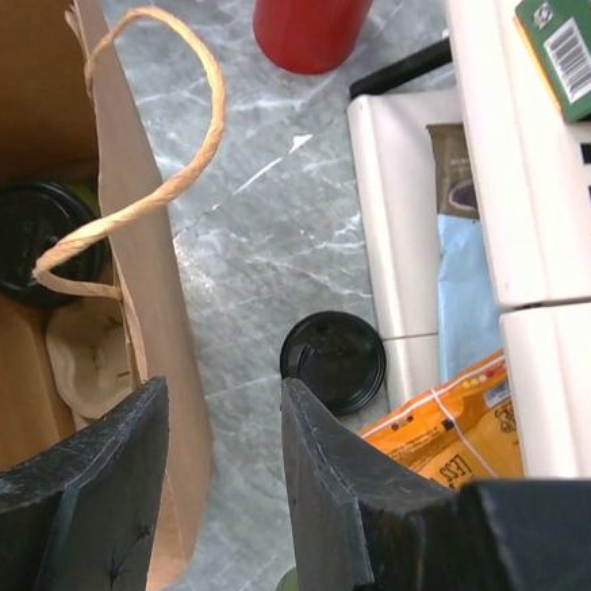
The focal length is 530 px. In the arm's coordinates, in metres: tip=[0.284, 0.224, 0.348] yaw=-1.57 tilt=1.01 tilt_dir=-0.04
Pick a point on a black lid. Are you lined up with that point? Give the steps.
Black lid: at (333, 350)
Going straight down, the gripper lands at: (218, 391)
Offset right in the picture ≈ 0.101 m
Offset up in the picture ≈ 0.036 m
Picture right, in the arm's axes = (cos(yaw), sin(yaw)) = (cos(-1.57), sin(-1.57)) = (0.001, -1.000)
Picture up, in the arm's axes = (-sin(yaw), cos(yaw)) = (1.000, 0.001)
Move = offset right * picture right + offset up * picture up = 0.101 * (0.001, -1.000) + 0.036 * (1.000, 0.001) = (0.036, -0.101) m
New position = tip + move = (0.284, 0.224) + (0.036, -0.101) = (0.320, 0.123) m
Distance to move = sqrt(0.036^2 + (-0.101)^2) = 0.107 m
Lined up (within 0.02 m)? 0.107 >= 0.02, so no
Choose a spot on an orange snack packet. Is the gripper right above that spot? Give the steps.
Orange snack packet: at (453, 433)
Going straight down, the gripper lands at: (218, 391)
Offset right in the picture ≈ 0.190 m
Offset up in the picture ≈ -0.034 m
Picture right, in the arm's axes = (cos(yaw), sin(yaw)) = (cos(-1.57), sin(-1.57)) = (0.001, -1.000)
Picture up, in the arm's axes = (-sin(yaw), cos(yaw)) = (1.000, 0.001)
Move = offset right * picture right + offset up * picture up = 0.190 * (0.001, -1.000) + (-0.034) * (1.000, 0.001) = (-0.034, -0.190) m
New position = tip + move = (0.284, 0.224) + (-0.034, -0.190) = (0.250, 0.034) m
Distance to move = sqrt((-0.034)^2 + (-0.190)^2) = 0.193 m
Lined up (within 0.02 m)? 0.193 >= 0.02, so no
